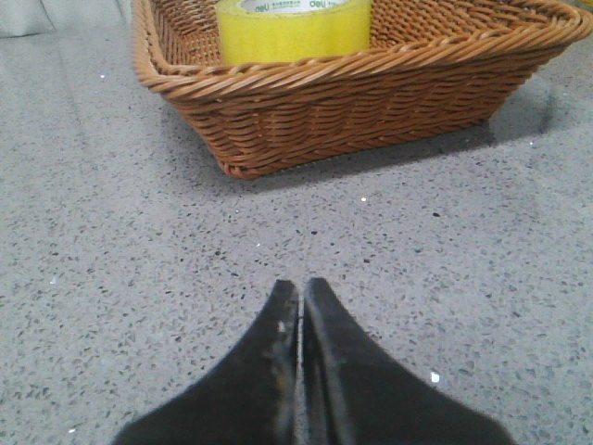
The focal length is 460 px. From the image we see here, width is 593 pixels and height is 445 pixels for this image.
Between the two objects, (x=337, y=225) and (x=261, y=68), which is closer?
(x=261, y=68)

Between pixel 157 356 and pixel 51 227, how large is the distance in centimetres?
10.6

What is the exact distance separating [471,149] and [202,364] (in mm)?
192

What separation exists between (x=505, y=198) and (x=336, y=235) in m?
0.087

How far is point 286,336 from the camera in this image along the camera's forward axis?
83mm

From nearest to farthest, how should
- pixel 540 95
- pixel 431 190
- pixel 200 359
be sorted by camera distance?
pixel 200 359 < pixel 431 190 < pixel 540 95

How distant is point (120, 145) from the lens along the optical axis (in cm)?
29.4

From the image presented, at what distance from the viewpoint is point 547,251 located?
194 mm

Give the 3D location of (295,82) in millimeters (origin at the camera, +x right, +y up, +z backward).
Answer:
(-1, 51, -192)

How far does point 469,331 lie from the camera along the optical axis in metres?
0.163

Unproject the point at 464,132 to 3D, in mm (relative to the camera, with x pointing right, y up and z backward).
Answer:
(103, 44, -284)

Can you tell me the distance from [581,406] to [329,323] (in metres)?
0.102

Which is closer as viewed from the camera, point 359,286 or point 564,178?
point 359,286

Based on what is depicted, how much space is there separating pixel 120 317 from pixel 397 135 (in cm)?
17.6

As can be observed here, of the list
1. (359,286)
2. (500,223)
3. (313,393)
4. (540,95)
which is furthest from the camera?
(540,95)

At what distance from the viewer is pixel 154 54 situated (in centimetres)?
21.6

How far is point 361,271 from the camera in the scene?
19.1cm

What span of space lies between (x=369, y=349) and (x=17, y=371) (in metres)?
0.141

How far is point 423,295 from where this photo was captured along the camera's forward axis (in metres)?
0.178

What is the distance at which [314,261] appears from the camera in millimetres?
197

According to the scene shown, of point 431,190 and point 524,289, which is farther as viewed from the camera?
point 431,190

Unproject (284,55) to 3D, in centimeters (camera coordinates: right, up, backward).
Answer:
(-0.8, 9.5, -29.4)

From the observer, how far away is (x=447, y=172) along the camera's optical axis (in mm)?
248
